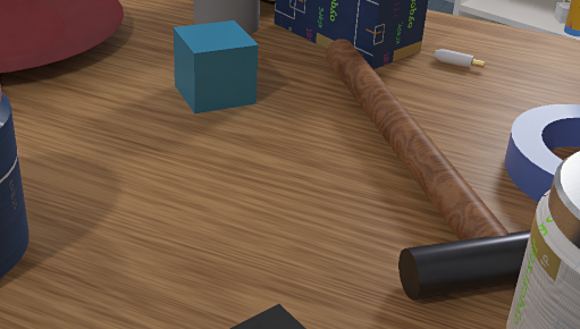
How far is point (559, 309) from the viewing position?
0.31 meters

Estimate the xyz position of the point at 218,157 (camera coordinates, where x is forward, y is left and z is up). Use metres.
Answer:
(0.520, 0.048, 0.005)

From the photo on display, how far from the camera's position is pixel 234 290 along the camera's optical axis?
41.1 cm

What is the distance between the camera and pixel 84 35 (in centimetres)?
64.6

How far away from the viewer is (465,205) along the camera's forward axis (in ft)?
1.46

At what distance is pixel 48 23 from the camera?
683mm

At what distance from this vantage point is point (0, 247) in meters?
0.39

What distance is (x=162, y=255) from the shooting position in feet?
1.42

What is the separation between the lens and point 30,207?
1.519 ft

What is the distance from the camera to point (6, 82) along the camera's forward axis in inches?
23.38
